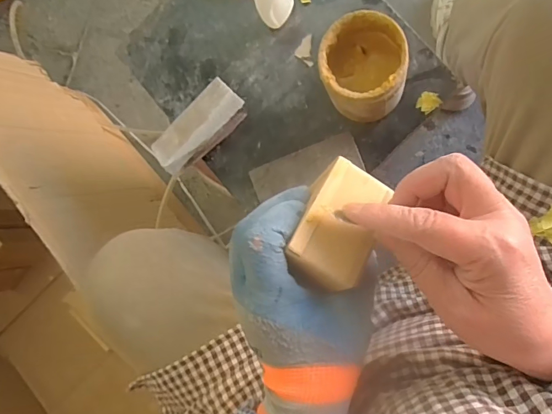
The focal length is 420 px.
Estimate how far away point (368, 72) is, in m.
0.382
